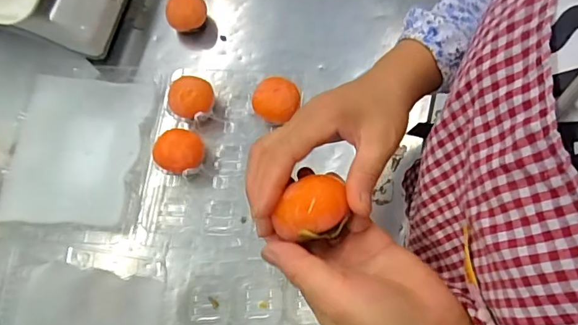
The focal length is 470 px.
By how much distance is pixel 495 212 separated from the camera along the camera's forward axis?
23.7cm

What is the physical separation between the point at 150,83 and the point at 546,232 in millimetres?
524

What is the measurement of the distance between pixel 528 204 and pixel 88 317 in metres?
0.371

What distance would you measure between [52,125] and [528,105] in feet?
1.813

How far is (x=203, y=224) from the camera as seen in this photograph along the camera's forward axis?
1.826 ft

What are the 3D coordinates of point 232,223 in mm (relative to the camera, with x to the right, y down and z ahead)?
(-63, 70, 551)

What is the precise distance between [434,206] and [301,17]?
0.413m

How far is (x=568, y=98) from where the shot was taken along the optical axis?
0.671 feet

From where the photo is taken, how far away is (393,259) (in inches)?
11.84

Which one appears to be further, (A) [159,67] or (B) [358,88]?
(A) [159,67]

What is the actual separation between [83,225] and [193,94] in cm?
19.4

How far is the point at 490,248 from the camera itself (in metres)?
0.236

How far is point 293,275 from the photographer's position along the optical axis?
276 millimetres

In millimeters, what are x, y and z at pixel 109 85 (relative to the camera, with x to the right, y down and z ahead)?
(-222, -96, 613)

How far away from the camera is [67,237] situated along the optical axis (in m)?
0.575

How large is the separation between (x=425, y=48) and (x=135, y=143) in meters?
0.380

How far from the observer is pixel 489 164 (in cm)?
24.0

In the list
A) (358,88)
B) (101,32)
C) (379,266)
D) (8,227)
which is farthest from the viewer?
(101,32)

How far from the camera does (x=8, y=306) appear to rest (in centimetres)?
36.9

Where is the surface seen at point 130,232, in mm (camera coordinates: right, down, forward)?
(-180, 80, 568)

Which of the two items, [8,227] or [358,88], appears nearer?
[358,88]

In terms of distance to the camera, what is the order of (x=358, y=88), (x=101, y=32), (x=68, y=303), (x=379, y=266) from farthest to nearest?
1. (x=101, y=32)
2. (x=68, y=303)
3. (x=358, y=88)
4. (x=379, y=266)

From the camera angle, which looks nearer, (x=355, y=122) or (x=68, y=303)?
(x=355, y=122)
